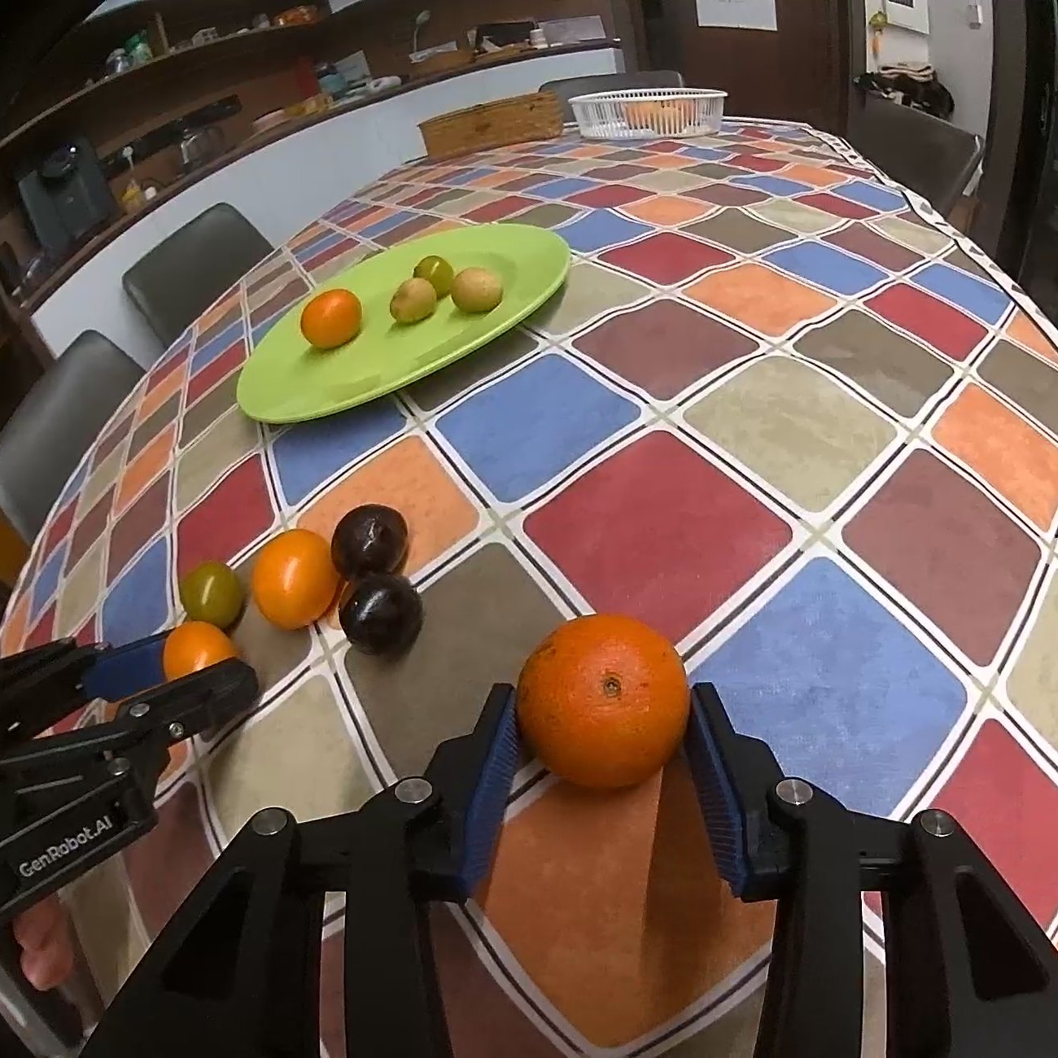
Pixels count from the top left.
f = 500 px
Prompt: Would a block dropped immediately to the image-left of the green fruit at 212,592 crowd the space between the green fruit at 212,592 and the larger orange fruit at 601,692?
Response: no

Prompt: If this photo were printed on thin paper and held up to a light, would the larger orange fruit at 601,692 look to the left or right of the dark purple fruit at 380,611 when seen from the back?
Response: left

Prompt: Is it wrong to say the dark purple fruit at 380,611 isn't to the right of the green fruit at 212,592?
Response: yes

